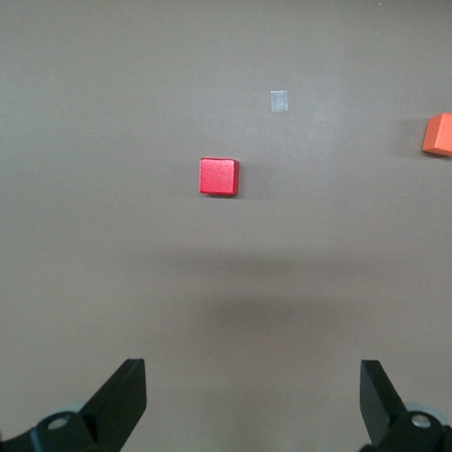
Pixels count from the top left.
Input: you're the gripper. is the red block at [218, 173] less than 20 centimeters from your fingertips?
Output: no
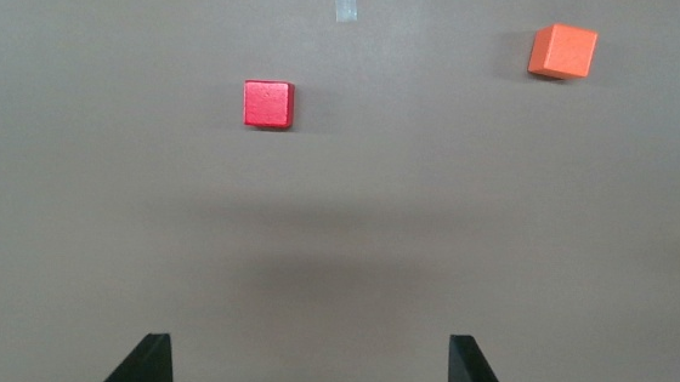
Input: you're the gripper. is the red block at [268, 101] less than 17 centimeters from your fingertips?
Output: no
